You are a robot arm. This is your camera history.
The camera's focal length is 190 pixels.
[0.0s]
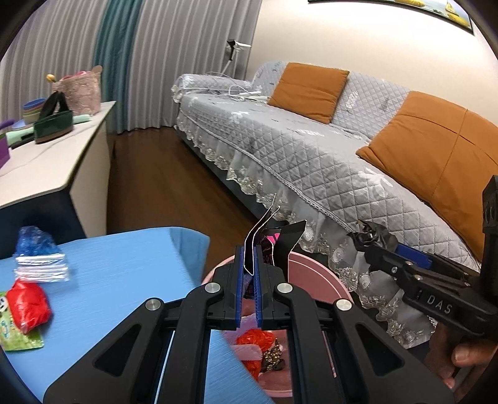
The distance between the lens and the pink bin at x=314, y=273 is 31.7 cm.
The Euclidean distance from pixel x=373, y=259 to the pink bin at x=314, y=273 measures 19.8 cm.
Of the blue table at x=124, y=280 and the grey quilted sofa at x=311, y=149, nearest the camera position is the blue table.
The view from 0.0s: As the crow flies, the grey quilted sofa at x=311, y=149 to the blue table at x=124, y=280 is 49.2 cm.
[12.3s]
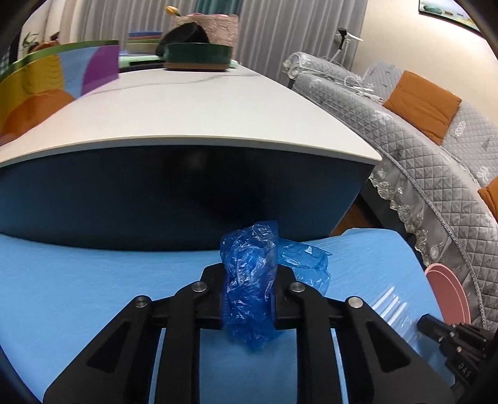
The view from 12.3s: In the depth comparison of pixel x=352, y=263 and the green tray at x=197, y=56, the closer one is pixel x=352, y=263.
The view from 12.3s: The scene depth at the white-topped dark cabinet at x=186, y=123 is 9.1 cm.
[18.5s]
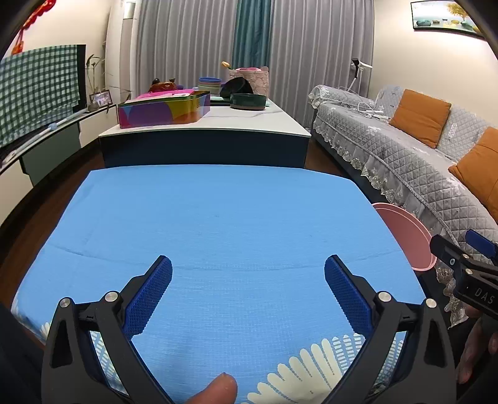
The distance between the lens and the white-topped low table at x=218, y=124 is 44.3 cm.
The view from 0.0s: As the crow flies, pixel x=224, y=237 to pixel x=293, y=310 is 66.7 cm.
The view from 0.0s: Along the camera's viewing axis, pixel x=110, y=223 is 62.4 cm out.
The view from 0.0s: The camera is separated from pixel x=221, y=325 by 6.4 cm.
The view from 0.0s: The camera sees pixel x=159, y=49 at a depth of 127.0 cm.
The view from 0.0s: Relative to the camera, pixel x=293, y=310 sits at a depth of 6.3 cm.
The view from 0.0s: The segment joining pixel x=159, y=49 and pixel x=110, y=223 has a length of 174.2 cm.
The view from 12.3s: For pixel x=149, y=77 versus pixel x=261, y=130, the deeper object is pixel x=149, y=77.
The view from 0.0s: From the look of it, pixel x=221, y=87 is 139.3 cm from the camera.
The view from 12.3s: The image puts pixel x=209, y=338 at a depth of 9.9 cm.
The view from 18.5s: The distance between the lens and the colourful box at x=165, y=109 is 41.1 cm.
